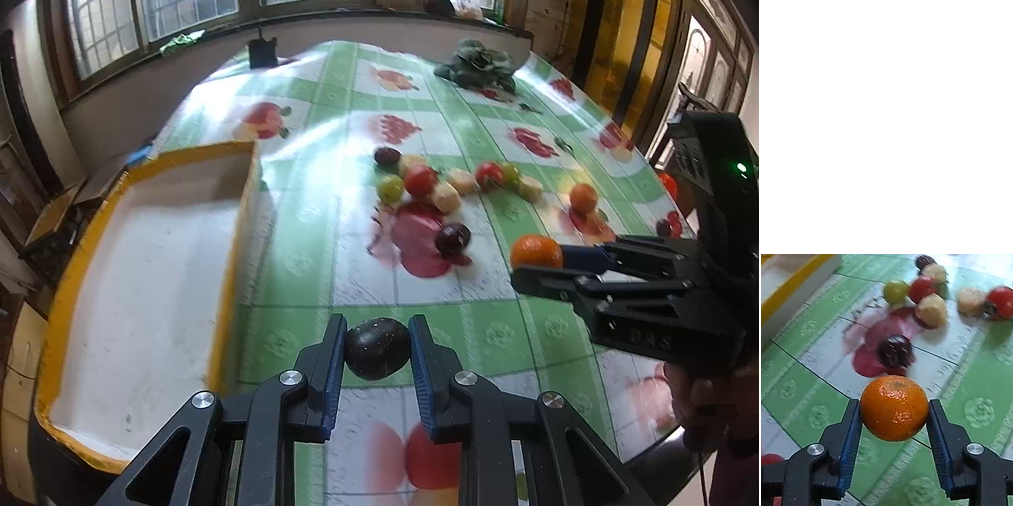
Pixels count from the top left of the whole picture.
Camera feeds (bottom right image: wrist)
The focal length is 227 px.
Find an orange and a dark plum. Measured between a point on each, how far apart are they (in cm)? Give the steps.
Orange: at (893, 413), depth ≈ 10.1 cm
Dark plum: at (895, 351), depth ≈ 17.3 cm
Gap in the image plane ≈ 2.8 cm
Depth gap = 17.3 - 10.1 = 7.2 cm
Total distance = sqrt(gap in the image plane^2 + depth gap^2) = sqrt(2.8^2 + 7.2^2) = 7.7 cm
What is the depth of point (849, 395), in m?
0.18
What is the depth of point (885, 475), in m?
0.13
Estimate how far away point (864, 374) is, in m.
0.19
